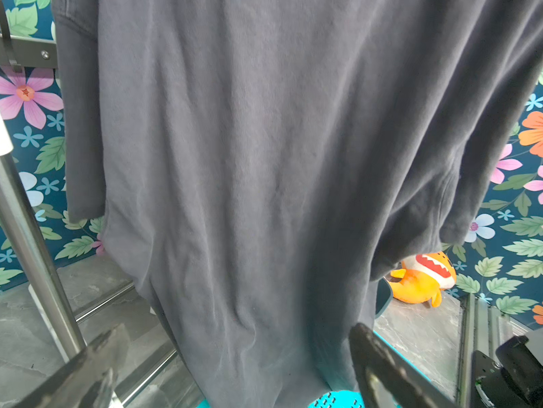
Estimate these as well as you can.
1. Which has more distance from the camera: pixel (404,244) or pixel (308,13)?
Pixel (404,244) is further away.
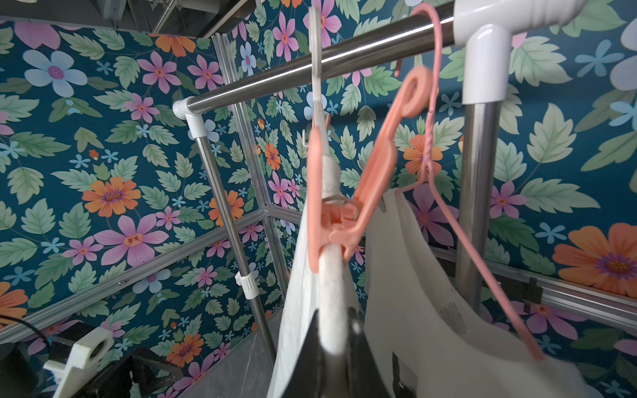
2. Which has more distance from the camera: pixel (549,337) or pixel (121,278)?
Pixel (121,278) is further away.
